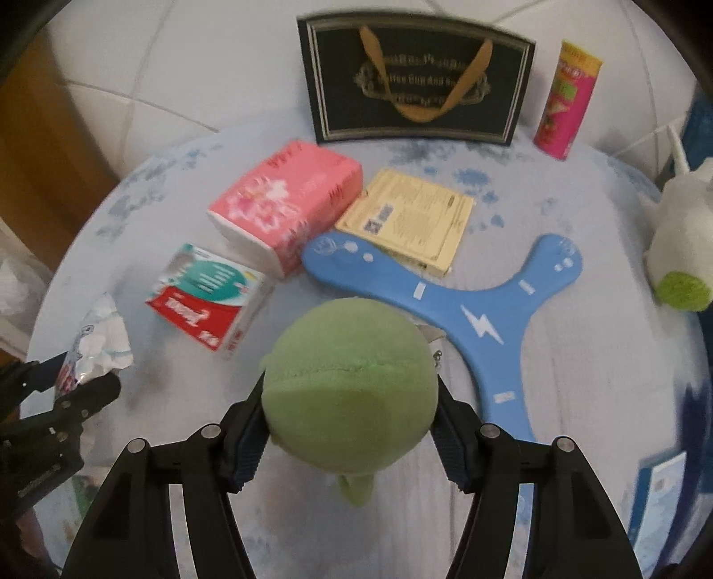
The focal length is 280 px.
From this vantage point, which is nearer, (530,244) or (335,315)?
(335,315)

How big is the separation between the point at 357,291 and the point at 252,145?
0.300 metres

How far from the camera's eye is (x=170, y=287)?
7.91 inches

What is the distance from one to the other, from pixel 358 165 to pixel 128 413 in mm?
298

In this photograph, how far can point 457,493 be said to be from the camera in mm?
136

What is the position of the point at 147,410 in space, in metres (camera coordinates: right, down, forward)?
(-0.169, 0.089, 0.171)

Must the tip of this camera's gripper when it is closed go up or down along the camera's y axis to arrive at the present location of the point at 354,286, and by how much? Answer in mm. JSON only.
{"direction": "up", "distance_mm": 49}

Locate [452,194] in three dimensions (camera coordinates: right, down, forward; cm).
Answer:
(9.9, -10.5, 23.9)

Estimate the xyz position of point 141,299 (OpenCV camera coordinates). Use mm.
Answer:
(-214, -5, 223)

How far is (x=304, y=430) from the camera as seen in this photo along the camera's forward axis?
81 mm

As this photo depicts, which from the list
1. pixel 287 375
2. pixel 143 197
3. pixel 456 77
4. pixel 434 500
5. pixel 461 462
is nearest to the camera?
pixel 461 462

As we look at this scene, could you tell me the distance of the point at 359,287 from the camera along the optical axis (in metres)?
0.194

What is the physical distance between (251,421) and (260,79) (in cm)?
48.7

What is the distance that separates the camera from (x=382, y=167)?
281 mm

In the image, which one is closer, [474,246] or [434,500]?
[434,500]

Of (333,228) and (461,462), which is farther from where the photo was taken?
(333,228)

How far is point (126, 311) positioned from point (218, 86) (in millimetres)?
391

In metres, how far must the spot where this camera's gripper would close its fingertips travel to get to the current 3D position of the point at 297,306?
0.094

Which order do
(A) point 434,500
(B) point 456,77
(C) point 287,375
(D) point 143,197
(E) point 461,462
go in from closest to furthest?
(E) point 461,462, (C) point 287,375, (A) point 434,500, (B) point 456,77, (D) point 143,197

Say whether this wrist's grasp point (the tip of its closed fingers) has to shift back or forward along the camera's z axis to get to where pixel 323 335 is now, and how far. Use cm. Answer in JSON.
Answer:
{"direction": "back", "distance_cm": 3.9}

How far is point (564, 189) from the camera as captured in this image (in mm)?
263

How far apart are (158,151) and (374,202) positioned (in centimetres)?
49.0

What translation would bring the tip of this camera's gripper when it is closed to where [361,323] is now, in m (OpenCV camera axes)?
(0.003, -0.030, -0.037)

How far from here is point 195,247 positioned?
0.220 metres

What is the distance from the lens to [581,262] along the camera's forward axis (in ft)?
0.634

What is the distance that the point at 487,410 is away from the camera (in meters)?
0.150
